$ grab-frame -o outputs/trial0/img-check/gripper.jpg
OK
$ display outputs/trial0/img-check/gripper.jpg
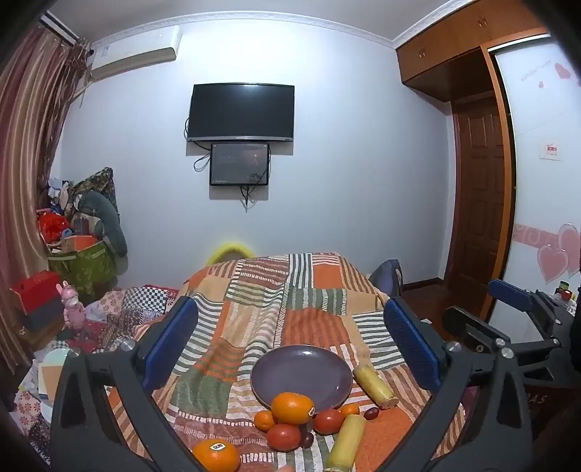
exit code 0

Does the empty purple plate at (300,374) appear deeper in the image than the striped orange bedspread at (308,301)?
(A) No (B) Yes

(A)

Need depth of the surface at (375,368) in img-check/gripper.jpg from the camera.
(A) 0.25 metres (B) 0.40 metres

(B)

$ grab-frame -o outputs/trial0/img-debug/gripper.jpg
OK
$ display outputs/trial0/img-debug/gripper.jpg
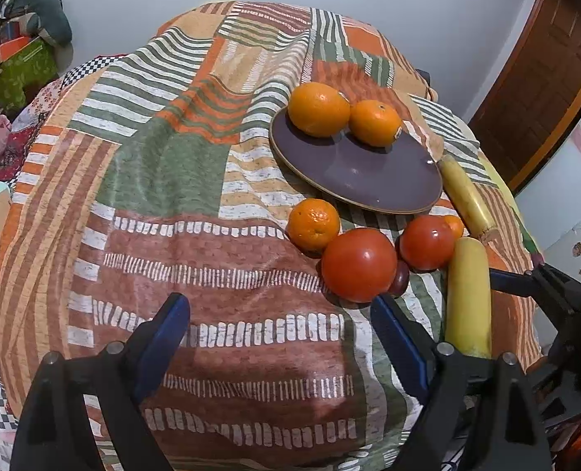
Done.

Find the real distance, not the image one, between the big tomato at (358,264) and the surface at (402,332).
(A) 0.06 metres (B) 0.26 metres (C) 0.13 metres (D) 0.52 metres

(A)

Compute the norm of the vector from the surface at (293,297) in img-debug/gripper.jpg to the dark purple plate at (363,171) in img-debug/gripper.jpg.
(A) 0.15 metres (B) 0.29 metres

(A)

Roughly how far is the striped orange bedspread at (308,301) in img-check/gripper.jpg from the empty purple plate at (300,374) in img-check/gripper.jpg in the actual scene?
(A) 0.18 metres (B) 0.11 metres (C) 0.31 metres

(C)

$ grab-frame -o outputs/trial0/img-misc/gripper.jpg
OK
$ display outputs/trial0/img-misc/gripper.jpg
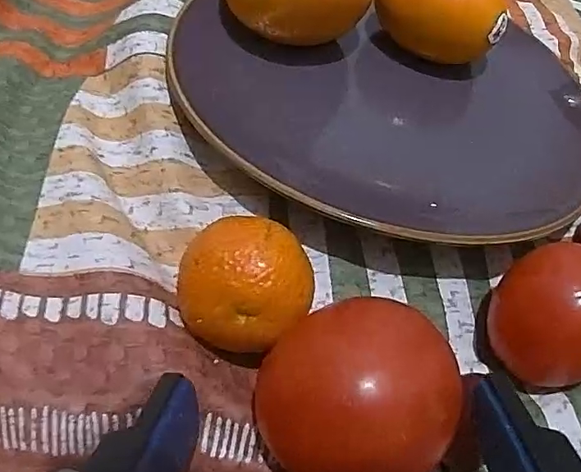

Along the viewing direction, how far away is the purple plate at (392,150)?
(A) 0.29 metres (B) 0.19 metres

(B)

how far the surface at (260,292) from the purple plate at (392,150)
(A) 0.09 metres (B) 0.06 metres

(A)

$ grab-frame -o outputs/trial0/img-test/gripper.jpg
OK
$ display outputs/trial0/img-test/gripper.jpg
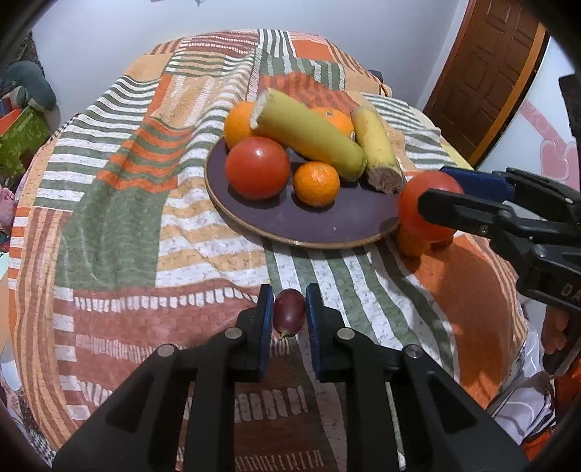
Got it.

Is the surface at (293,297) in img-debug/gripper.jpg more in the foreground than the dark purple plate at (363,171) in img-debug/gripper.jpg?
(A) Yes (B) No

(A)

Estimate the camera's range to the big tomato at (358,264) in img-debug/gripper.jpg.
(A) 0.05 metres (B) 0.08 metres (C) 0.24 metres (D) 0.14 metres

(D)

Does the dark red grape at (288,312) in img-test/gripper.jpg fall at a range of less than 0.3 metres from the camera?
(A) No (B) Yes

(B)

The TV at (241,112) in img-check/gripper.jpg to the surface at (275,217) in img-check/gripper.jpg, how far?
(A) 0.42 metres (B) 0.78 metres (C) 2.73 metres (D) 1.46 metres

(B)

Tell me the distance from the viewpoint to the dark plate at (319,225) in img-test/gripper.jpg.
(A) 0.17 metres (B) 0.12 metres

(A)

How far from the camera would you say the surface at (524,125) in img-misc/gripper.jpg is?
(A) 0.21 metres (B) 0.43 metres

(A)

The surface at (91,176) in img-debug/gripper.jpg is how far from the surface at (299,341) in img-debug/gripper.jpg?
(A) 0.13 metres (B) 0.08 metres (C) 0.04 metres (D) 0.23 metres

(D)

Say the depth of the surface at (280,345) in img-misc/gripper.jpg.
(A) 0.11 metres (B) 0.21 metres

(A)

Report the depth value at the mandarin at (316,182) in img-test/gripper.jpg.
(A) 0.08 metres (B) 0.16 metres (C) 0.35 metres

(B)

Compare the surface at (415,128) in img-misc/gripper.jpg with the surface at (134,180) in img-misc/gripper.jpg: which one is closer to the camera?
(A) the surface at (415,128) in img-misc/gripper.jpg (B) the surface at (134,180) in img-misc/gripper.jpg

(B)

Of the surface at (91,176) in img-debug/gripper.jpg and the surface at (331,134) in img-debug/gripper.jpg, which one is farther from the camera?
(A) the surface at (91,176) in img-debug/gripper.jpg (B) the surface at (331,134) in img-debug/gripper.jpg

(B)

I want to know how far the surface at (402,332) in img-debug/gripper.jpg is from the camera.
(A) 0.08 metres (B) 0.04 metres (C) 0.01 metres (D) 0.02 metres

(A)

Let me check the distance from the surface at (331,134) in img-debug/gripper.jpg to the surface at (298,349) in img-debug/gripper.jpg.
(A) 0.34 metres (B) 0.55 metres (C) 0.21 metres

(C)

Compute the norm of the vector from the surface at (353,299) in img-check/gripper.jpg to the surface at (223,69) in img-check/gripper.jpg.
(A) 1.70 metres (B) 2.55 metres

(A)

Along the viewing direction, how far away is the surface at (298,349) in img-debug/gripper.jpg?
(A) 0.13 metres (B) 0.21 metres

(A)

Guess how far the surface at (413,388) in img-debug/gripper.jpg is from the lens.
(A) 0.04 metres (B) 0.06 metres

(B)

